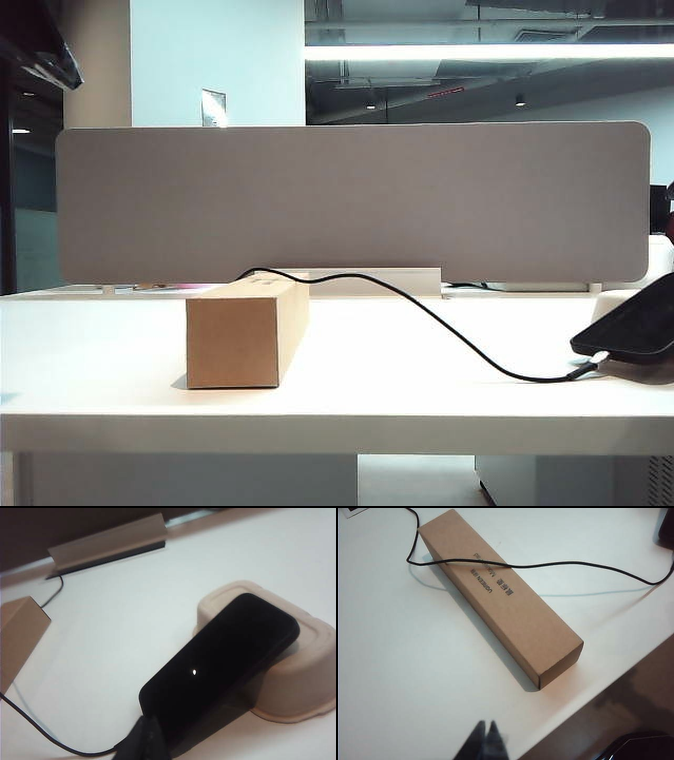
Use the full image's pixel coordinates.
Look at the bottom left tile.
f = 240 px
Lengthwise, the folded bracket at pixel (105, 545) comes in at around 374 mm.
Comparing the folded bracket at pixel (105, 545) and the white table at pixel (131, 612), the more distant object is the folded bracket.
